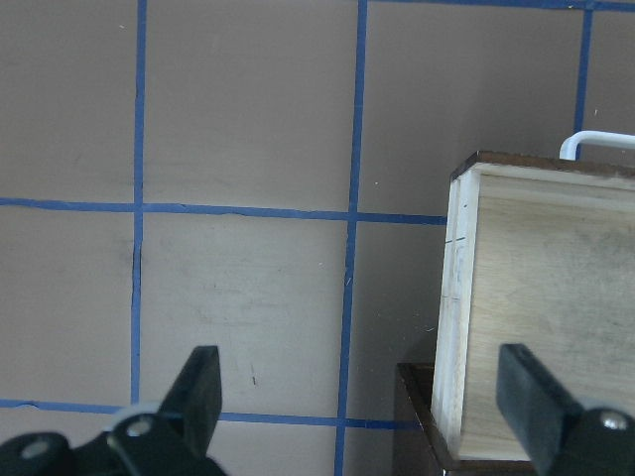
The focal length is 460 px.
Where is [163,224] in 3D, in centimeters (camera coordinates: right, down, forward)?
(-18.2, -1.4, 51.9)

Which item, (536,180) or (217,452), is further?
(217,452)

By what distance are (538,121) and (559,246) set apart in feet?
0.548

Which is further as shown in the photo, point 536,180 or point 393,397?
point 393,397

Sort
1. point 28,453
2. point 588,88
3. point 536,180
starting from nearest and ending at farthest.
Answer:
point 28,453
point 536,180
point 588,88

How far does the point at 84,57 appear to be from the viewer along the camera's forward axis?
1.665 ft

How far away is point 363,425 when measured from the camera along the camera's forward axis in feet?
1.747

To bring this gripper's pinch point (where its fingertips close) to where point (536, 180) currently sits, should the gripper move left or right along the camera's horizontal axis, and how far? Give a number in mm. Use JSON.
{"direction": "right", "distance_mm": 158}

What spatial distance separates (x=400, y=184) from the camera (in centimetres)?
51.3

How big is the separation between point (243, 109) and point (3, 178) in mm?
282

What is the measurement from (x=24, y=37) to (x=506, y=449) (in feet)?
2.096

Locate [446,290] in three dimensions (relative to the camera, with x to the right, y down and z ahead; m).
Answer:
(0.104, 0.046, 0.399)

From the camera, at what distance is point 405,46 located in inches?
19.77

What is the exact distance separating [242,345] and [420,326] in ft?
0.664

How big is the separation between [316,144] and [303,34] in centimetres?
11.9

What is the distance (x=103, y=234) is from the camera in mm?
521

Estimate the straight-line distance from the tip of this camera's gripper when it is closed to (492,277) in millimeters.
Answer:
284

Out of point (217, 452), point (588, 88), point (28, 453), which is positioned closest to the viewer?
point (28, 453)

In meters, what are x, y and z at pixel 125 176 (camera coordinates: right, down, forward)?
(-0.223, -0.068, 0.516)

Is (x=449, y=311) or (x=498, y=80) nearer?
(x=449, y=311)

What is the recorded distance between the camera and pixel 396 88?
505 mm

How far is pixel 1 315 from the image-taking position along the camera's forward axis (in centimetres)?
53.0

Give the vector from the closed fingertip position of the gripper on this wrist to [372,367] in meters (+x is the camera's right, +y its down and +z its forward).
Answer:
(0.042, 0.110, 0.368)

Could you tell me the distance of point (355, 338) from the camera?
1.723ft

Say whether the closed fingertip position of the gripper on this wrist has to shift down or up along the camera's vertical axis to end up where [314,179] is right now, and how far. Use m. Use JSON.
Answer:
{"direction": "up", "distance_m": 0.101}

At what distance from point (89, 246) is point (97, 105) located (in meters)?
0.157

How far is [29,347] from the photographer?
0.532 meters
